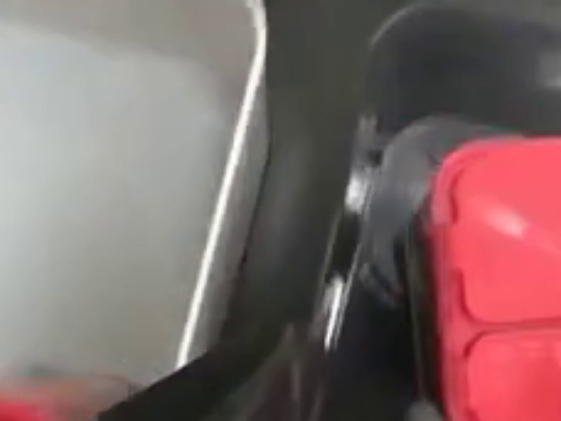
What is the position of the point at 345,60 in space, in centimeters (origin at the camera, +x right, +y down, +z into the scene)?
(2.2, -4.9, 26.8)

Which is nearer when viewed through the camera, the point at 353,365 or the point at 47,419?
the point at 47,419

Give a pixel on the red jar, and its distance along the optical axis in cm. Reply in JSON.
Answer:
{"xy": [545, 286], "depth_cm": 15.7}

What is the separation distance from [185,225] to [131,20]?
6.3 centimetres

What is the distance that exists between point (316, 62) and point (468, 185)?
0.12m

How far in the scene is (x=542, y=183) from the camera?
0.16 meters

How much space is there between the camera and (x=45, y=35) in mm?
266

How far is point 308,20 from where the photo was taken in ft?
0.89

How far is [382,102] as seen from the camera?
0.869 feet

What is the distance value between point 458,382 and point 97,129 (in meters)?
0.15

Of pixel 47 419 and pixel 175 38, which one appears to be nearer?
pixel 47 419

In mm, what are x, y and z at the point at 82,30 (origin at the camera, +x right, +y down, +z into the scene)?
(-56, -52, 254)

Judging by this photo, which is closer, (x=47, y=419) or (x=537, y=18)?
(x=47, y=419)

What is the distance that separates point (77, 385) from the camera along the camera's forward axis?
233 mm

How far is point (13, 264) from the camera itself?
263mm

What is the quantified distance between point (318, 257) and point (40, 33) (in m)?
0.11

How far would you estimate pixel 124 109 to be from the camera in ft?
0.88

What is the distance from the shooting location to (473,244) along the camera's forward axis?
160 millimetres
